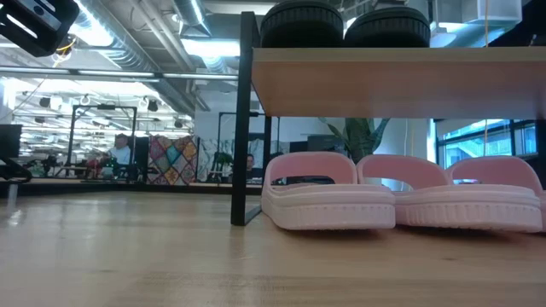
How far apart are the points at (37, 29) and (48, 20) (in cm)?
1.3
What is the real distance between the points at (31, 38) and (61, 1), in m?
0.06
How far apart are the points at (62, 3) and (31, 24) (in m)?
0.03
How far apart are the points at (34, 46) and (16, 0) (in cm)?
3.4
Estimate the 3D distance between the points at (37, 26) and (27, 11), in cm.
1.2
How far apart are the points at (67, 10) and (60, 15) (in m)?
0.009
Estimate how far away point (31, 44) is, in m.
0.20
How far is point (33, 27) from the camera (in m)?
0.21
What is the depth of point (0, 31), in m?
0.19
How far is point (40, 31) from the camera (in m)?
0.22
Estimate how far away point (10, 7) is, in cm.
20.0
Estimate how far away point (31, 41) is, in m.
0.20
